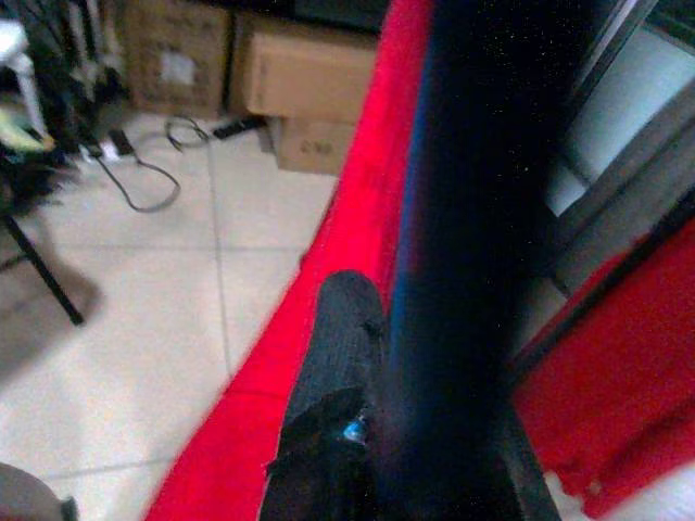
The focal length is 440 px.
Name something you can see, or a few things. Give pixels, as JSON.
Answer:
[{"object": "blue hanger", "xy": [403, 293]}, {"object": "tiled floor", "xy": [141, 315]}, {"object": "red garment", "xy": [359, 216]}, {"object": "loose cable", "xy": [167, 175]}]

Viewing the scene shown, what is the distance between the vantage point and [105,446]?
2.445 ft

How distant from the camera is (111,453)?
0.741 meters

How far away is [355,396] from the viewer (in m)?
0.064

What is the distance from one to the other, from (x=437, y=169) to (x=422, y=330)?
5.9cm

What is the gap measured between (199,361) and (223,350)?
0.052 m

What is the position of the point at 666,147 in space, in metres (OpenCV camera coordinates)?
(0.749, -0.250, 1.018)

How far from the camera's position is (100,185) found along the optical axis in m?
1.095

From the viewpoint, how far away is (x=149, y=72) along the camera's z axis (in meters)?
1.260

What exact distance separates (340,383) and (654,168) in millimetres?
1239

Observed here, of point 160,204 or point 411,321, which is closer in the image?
point 411,321

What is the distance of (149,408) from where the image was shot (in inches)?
31.35

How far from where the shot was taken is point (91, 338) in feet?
2.781

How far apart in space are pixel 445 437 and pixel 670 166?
1212mm

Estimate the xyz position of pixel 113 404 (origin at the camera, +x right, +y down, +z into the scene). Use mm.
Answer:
(-421, 272, 788)

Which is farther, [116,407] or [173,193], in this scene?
[173,193]

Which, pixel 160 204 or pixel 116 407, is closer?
pixel 116 407

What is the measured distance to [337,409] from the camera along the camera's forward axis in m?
0.061
